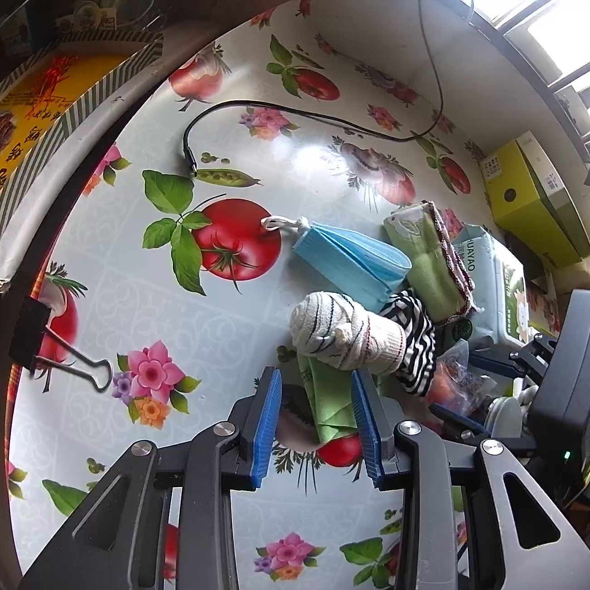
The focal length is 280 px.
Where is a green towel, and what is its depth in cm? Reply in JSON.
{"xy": [437, 275], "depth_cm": 23.0}
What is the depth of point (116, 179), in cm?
16.1
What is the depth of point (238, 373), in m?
0.181
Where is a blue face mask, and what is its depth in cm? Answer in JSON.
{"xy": [364, 267], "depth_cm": 20.6}
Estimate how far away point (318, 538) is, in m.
0.171
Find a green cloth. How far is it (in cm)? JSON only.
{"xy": [326, 385], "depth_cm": 18.9}
